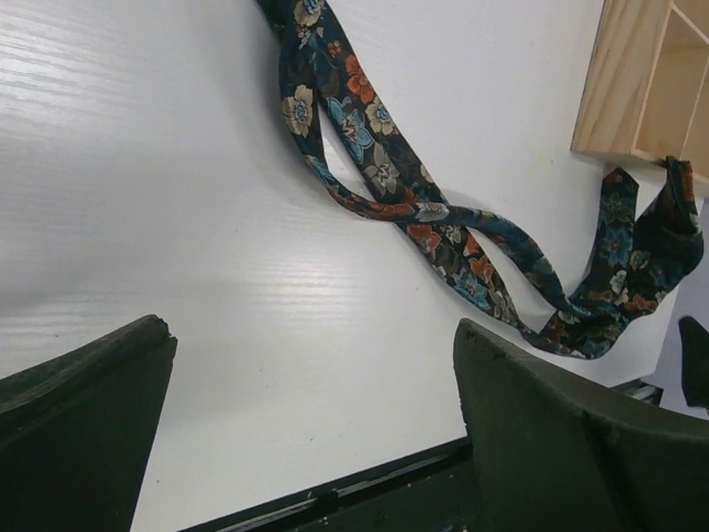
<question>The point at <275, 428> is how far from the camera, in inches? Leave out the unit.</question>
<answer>11</answer>
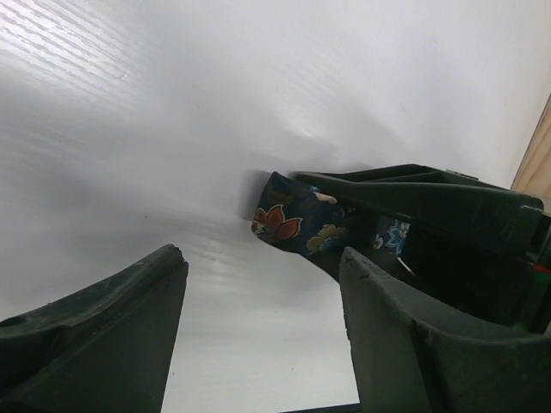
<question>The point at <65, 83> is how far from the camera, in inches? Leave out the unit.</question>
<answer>6</answer>
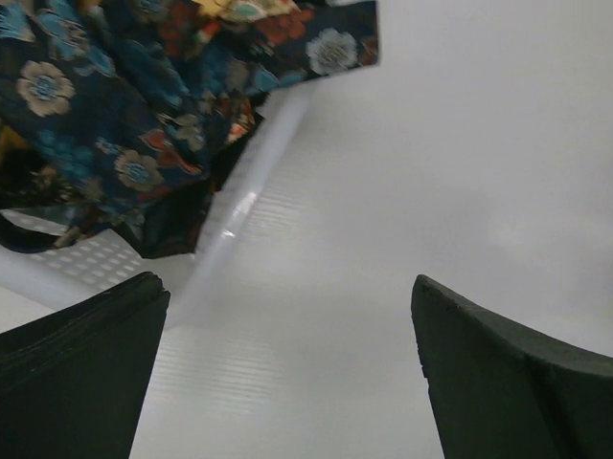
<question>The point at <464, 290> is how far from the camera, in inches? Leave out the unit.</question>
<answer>15</answer>
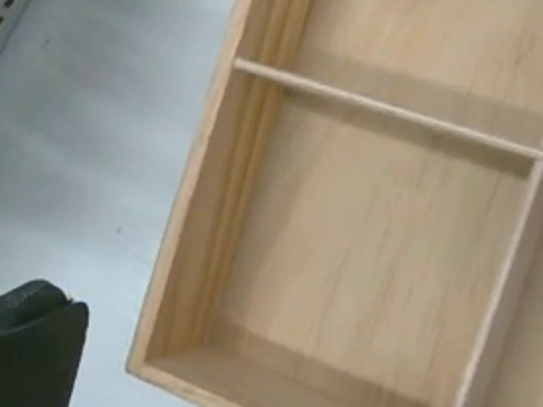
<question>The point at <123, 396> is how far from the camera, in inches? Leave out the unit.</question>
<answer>14</answer>
